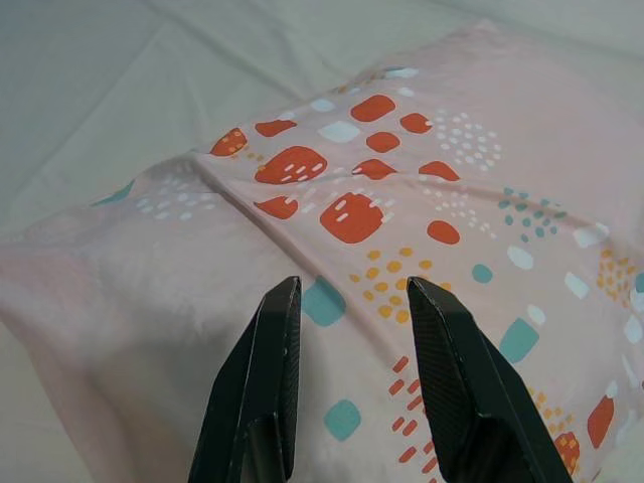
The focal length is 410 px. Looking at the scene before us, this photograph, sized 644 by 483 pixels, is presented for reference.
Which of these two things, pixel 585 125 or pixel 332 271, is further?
pixel 585 125

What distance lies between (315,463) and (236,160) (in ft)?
0.623

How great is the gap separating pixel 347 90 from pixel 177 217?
0.618 ft

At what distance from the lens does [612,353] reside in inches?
10.16

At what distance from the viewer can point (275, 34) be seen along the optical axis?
59.8 cm

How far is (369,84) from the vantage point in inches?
13.95

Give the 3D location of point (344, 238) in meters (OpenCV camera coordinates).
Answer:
(0.014, 0.002, 0.244)

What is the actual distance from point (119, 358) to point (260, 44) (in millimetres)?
496

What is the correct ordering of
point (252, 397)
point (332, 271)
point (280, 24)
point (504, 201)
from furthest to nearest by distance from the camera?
point (280, 24)
point (504, 201)
point (332, 271)
point (252, 397)

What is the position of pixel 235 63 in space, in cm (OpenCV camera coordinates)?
(-11.2, -22.9, 54.7)

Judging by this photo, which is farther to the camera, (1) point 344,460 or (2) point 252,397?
(1) point 344,460

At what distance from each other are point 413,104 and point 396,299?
0.593 ft

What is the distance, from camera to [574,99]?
0.408 metres

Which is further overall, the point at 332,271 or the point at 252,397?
the point at 332,271

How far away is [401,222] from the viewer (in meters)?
0.255

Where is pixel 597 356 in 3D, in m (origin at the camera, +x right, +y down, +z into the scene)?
(0.169, 0.074, 0.250)

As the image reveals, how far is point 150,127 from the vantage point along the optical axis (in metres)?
0.466

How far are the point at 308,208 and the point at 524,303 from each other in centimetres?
14.2

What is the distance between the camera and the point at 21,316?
23.3 cm

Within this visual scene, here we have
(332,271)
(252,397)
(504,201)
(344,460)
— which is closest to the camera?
(252,397)

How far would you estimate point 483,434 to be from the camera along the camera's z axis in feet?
0.234

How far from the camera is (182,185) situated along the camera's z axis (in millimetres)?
271

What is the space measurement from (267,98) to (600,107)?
0.366m
